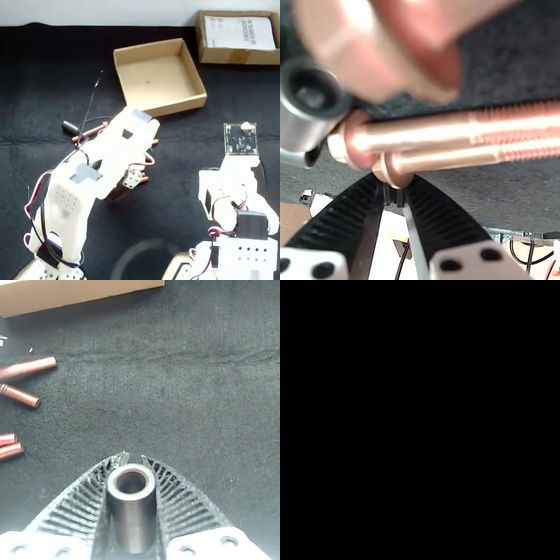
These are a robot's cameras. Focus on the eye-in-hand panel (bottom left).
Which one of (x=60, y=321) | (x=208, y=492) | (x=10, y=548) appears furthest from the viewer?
(x=60, y=321)

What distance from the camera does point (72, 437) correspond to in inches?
8.79

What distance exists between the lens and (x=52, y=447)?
0.221m

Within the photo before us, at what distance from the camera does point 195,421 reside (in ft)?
0.745

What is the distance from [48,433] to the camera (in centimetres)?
22.4

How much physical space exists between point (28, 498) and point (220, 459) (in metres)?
0.158

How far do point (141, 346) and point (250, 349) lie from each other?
100 millimetres

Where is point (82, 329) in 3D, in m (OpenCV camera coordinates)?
(-0.053, -0.084, 0.244)

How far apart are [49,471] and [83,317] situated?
0.465 feet

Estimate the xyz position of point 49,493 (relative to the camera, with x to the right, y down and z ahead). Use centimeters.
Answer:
(-7.2, 5.9, 21.3)

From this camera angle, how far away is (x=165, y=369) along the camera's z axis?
0.778 feet

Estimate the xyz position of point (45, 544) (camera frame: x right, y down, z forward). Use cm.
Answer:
(-2.6, 3.5, 7.5)

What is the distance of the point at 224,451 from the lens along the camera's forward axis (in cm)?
22.2

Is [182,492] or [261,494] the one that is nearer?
[182,492]

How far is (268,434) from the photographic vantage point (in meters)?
0.226

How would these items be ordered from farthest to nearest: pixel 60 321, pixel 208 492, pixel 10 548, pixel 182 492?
pixel 60 321
pixel 208 492
pixel 182 492
pixel 10 548

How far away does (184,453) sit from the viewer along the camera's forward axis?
221 mm

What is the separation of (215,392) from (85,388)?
11.4 centimetres

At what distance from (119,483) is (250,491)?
0.485 ft

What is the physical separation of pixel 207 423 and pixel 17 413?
0.163 metres

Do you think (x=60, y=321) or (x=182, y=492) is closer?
(x=182, y=492)

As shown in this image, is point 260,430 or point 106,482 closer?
point 106,482

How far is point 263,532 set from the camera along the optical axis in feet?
0.682
